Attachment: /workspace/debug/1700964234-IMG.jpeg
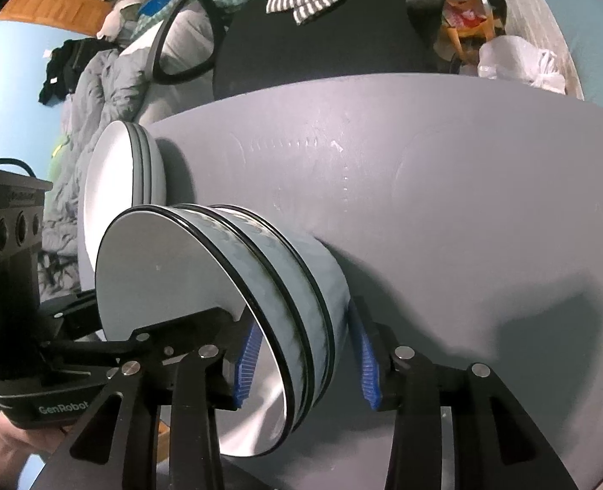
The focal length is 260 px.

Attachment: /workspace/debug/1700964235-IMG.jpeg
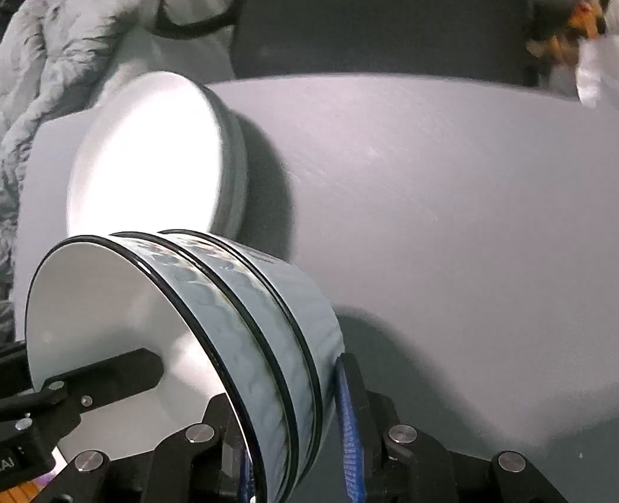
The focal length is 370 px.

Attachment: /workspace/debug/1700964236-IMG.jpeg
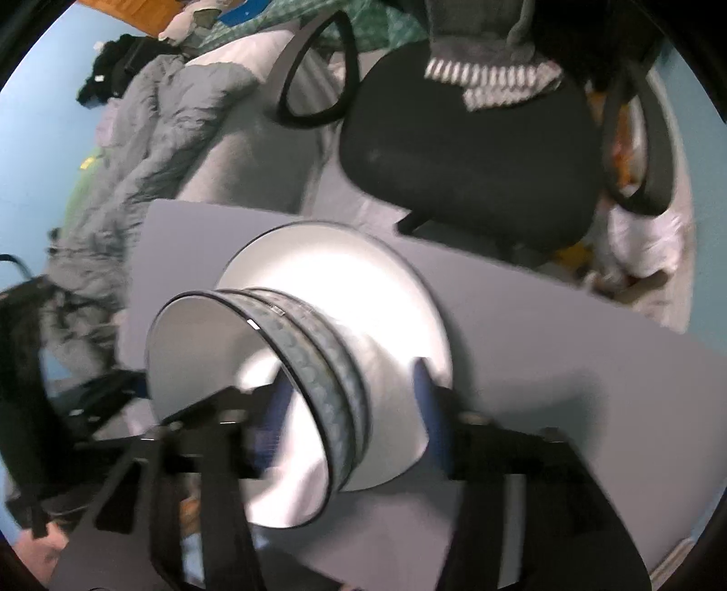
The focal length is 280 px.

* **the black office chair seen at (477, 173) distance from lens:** 35.7 centimetres
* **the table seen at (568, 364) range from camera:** 13.8 centimetres
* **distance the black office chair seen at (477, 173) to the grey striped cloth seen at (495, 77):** 19.6 centimetres
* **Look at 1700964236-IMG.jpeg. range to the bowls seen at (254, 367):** 14.5 centimetres
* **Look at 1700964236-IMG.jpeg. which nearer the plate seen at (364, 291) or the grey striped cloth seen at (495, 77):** the plate
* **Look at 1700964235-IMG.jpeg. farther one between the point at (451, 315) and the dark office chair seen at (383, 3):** the dark office chair seen at (383, 3)
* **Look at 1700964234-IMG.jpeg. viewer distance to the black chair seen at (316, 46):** 36.5 centimetres
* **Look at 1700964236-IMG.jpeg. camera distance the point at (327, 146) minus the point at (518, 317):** 79.8 centimetres
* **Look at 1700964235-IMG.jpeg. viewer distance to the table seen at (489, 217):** 17.6 centimetres
